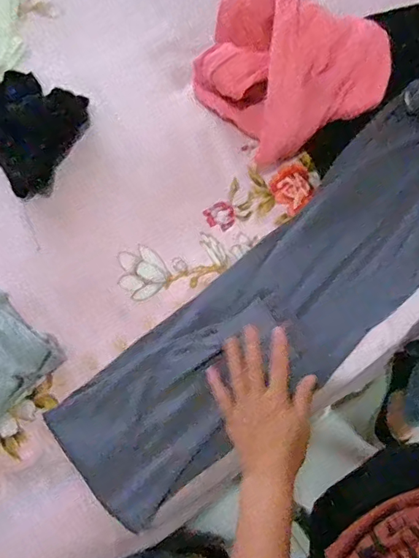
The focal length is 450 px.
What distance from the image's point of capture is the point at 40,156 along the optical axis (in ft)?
2.35

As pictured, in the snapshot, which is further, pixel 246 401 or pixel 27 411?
pixel 27 411

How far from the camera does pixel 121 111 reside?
726 millimetres

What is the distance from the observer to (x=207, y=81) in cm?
67.0

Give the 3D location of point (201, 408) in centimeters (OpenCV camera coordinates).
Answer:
(-0.9, 16.6, 56.2)

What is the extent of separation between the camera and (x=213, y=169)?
2.211 ft

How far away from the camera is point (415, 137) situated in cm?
61.6

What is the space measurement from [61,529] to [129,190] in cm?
46.3

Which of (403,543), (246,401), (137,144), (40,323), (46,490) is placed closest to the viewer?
(403,543)

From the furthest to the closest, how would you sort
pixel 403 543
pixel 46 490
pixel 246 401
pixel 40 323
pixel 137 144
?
pixel 137 144 → pixel 40 323 → pixel 46 490 → pixel 246 401 → pixel 403 543

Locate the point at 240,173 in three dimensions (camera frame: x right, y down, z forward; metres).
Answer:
(0.048, -0.146, 0.666)

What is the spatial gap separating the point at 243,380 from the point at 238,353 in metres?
0.03

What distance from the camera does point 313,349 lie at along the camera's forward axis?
57.2 cm

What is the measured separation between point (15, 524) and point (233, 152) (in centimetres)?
57.5

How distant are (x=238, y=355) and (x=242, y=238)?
0.18m

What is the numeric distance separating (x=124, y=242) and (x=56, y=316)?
0.451ft

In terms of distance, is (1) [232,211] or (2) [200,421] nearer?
(2) [200,421]

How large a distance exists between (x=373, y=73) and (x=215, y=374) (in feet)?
1.48

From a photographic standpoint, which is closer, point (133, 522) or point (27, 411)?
point (133, 522)

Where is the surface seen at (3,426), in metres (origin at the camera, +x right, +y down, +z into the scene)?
(-0.268, 0.197, 0.604)

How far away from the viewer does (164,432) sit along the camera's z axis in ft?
1.85

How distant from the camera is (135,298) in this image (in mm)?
631

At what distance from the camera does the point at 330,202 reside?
0.63 meters
